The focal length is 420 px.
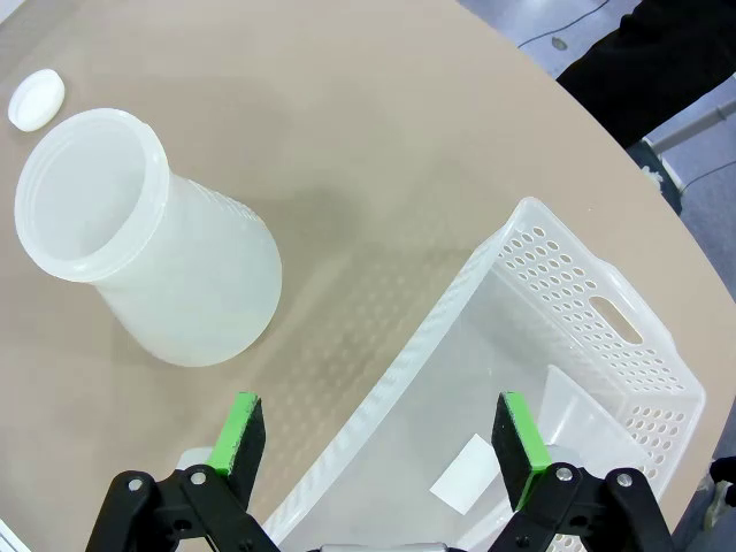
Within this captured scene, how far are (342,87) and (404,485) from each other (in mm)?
285

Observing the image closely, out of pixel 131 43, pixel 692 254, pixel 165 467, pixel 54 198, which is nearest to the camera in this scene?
pixel 54 198

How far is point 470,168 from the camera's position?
11.64 inches

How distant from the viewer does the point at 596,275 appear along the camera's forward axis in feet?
0.741

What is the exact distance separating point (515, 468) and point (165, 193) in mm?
120

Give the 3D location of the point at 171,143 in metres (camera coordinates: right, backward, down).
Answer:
(-0.139, -0.257, -0.098)

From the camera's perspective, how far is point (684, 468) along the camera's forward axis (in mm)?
306

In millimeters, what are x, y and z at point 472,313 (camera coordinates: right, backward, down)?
(70, -282, 21)

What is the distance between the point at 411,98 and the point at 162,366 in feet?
0.849

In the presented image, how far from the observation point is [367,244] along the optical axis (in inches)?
10.76

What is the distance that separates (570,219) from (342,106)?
0.200 metres

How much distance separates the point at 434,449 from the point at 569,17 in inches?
84.39

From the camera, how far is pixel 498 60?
12.49 inches

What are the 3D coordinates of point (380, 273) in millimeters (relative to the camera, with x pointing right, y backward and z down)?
(6, -272, -6)

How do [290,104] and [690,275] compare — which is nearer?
[290,104]

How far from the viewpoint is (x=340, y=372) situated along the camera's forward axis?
0.259 meters

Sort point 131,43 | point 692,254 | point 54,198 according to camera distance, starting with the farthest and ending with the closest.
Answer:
point 692,254, point 131,43, point 54,198

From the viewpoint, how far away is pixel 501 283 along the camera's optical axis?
0.289 m

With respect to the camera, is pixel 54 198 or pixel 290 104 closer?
pixel 54 198

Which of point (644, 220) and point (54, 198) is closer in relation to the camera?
point (54, 198)

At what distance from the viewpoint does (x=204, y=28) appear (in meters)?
0.272

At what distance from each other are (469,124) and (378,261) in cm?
13.3

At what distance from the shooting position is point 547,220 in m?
0.218
